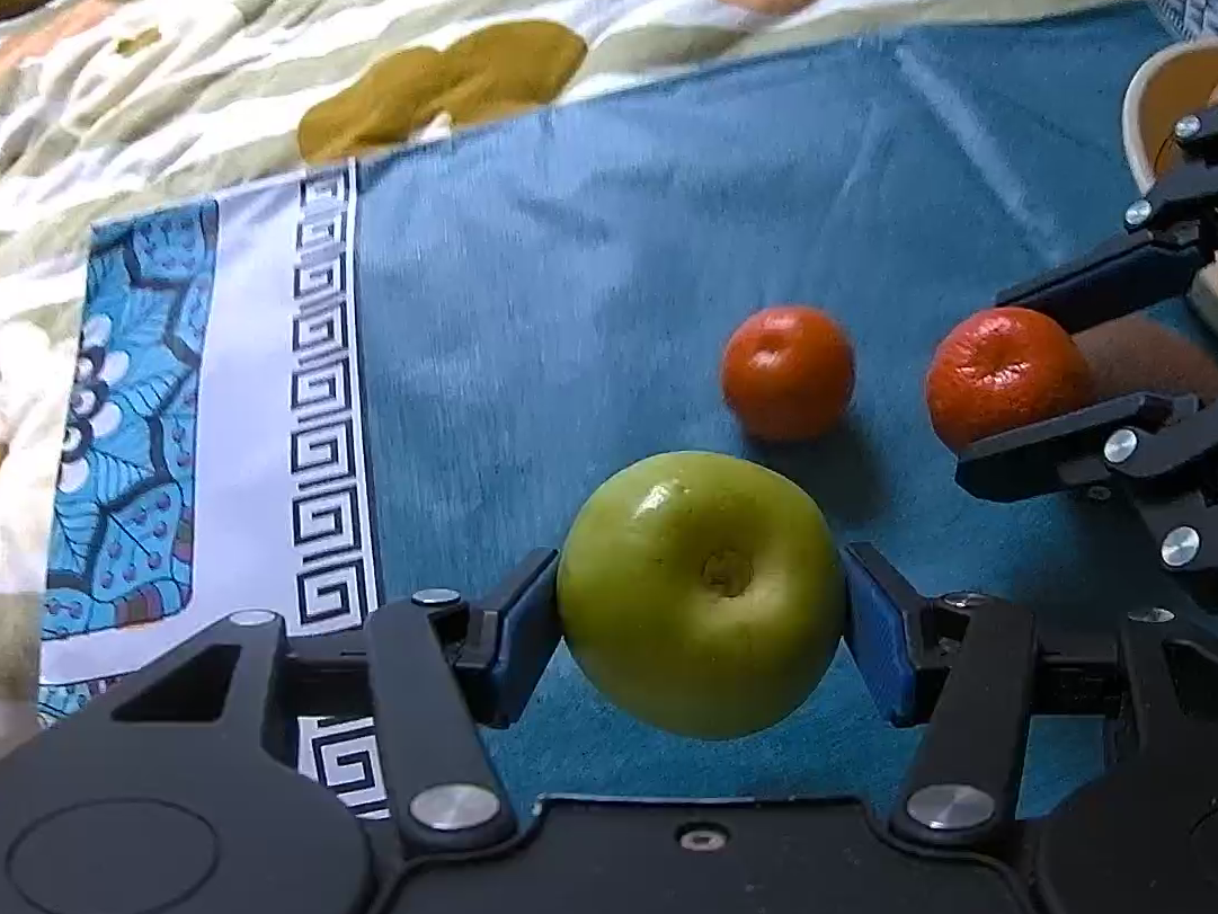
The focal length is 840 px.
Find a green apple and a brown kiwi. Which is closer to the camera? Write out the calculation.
Green apple: pixel (702, 594), depth ≈ 12.9 cm
Brown kiwi: pixel (1153, 361), depth ≈ 20.7 cm
Depths: 12.9 < 20.7
Answer: green apple
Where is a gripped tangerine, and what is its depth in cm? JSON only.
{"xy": [1006, 374], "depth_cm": 18.1}
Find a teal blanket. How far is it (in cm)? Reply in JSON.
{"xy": [606, 248], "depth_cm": 28.7}
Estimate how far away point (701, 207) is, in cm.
29.6
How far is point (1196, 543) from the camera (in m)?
0.116
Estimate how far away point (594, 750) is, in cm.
19.3
